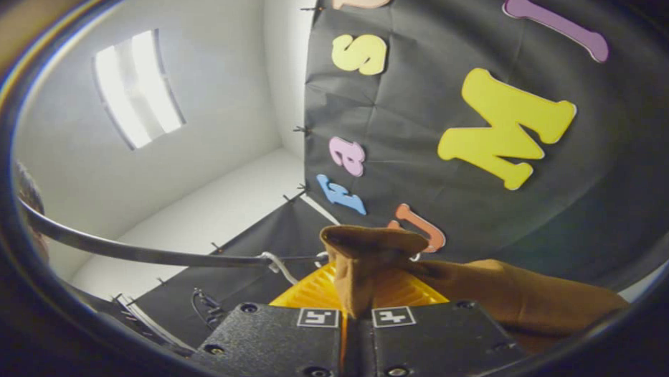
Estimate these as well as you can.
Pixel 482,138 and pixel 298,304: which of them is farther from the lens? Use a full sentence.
When pixel 482,138 and pixel 298,304 are compared by camera distance, the farther is pixel 482,138.
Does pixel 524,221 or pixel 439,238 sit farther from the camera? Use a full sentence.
Of pixel 524,221 and pixel 439,238, the one sitting further away is pixel 439,238.
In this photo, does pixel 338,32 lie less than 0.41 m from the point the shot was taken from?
no
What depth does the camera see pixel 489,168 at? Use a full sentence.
The depth of pixel 489,168 is 0.507 m.
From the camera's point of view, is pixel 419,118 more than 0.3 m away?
yes
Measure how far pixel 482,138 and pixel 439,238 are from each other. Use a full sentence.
distance from pixel 482,138 to pixel 439,238 is roughly 0.569 m
